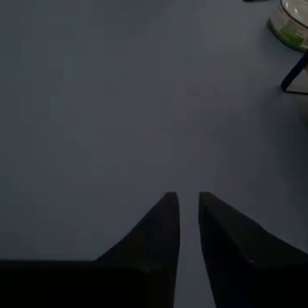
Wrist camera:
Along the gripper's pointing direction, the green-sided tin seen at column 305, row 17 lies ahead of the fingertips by 0.302 m.
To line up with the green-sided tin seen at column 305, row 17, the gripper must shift right.
